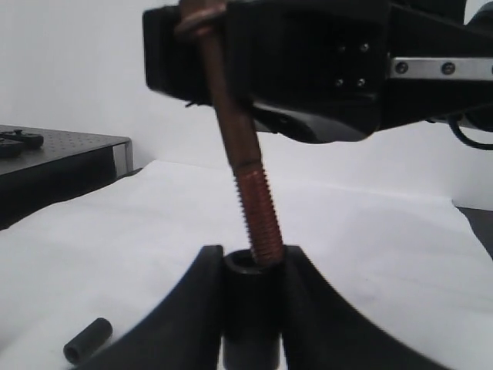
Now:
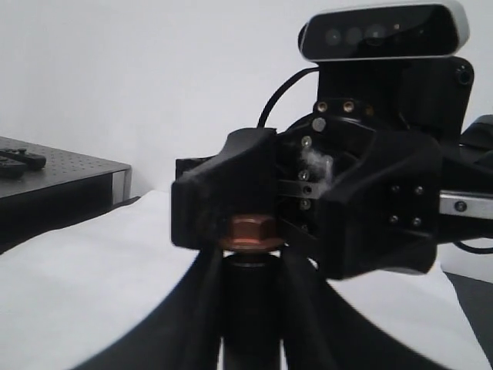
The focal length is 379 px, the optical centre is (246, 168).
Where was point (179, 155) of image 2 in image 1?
[176, 122]
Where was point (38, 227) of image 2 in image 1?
[43, 202]
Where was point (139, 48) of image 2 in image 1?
[123, 15]
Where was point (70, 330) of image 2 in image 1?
[79, 286]
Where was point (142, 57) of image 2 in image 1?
[127, 24]
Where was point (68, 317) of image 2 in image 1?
[76, 275]
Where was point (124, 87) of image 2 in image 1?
[113, 58]
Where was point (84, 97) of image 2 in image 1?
[74, 74]
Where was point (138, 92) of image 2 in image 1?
[127, 61]
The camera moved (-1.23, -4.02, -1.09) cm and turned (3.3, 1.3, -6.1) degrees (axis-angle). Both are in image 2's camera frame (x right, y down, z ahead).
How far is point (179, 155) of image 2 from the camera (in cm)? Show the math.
Match in image 1: (176, 122)
Lens distortion: small
With the camera's turn undone = (176, 122) rotated by (-3.3, -1.3, 6.1) degrees = (172, 136)
Disparity in y = 136 − 155 = -19 px
Pixels from centre = 136 − 168 = -32 px
Depth = (focal length × move down − pixels from centre × move ahead) ÷ disparity = (379 × (-4.02) − (-32) × (-1.09)) ÷ (-19) = (-1523.58 − 34.88) ÷ (-19) = -1558.46 ÷ (-19) = 82.0 cm
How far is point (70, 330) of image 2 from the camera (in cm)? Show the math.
Match in image 1: (79, 286)
Lens distortion: small
With the camera's turn undone = (79, 286) rotated by (-3.3, -1.3, 6.1) degrees = (52, 292)
Disparity in y = 292 − 330 = -38 px
Pixels from centre = 292 − 168 = 124 px
Depth = (focal length × move down − pixels from centre × move ahead) ÷ disparity = (379 × (-4.02) − 124 × (-1.09)) ÷ (-38) = (-1523.58 − (-135.16)) ÷ (-38) = -1388.42 ÷ (-38) = 36.5 cm
